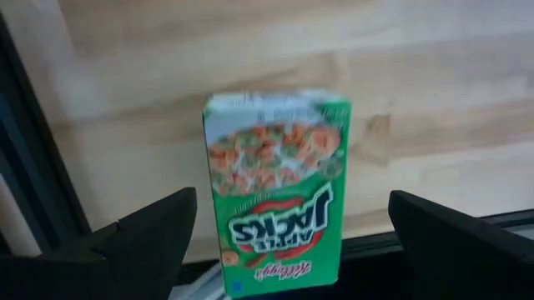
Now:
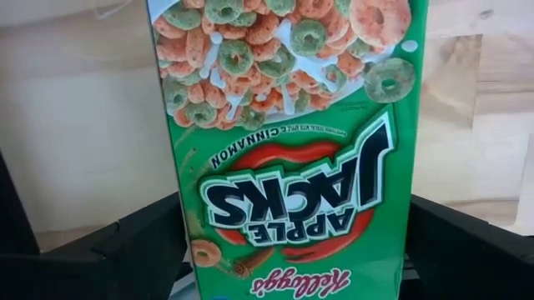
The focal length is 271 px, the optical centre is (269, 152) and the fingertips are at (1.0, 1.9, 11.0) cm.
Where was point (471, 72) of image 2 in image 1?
[384, 137]
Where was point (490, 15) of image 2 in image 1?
[392, 104]
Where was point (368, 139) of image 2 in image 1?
[320, 195]
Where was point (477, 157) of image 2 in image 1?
[390, 182]
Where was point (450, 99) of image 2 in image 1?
[373, 152]
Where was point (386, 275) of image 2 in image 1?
[331, 263]
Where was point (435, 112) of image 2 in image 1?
[365, 159]
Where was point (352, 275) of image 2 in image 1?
[312, 264]
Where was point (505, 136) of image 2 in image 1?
[406, 170]
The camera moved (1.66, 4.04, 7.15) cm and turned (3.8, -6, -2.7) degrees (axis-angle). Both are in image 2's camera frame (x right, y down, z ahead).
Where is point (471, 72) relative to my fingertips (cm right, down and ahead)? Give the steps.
Match in image 1: (384, 137)
Lens distortion: small
With the camera's turn undone = (384, 137) rotated by (-3.8, 6, 2.7) degrees = (419, 161)
Shift in y = 161 − 72 = 89 px
Pixels from centre = 161 − 152 = 9 px
Depth = (focal length × move down − pixels from centre × move ahead) / shift = (271 × 4.04 − 9 × 7.15) / 89 = (1094.84 − 64.35) / 89 = 1030.49 / 89 = 11.6 cm
Right of the camera = (x − centre x) × depth / focal length = (471 − 269) × 11.6 / 271 = 8.6 cm
Down from the camera = (y − centre y) × depth / focal length = (72 − 152) × 11.6 / 271 = -3.4 cm
From the fingertips = (right, down, depth) − fingertips = (8.6, -3.4, 11.6) − (1.0, 1.9, 11.0) = (7.6, -5.3, 0.6) cm
Is that point where the fingertips would close? no
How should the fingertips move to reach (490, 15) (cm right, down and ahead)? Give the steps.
Match in image 1: (392, 104)
Lens distortion: small
With the camera's turn undone = (392, 104) rotated by (-3.8, 6, 2.7) degrees = (429, 127)
Shift in y = 127 − 15 = 112 px
Pixels from centre = 127 − 152 = -25 px
Depth = (focal length × move down − pixels from centre × move ahead) / shift = (271 × 4.04 − (-25) × 7.15) / 112 = (1094.84 − (-178.75)) / 112 = 1273.59 / 112 = 11.4 cm
Right of the camera = (x − centre x) × depth / focal length = (490 − 269) × 11.4 / 271 = 9.3 cm
Down from the camera = (y − centre y) × depth / focal length = (15 − 152) × 11.4 / 271 = -5.8 cm
From the fingertips = (right, down, depth) − fingertips = (9.3, -5.8, 11.4) − (1.0, 1.9, 11.0) = (8.3, -7.7, 0.4) cm
Is that point where the fingertips would close? no
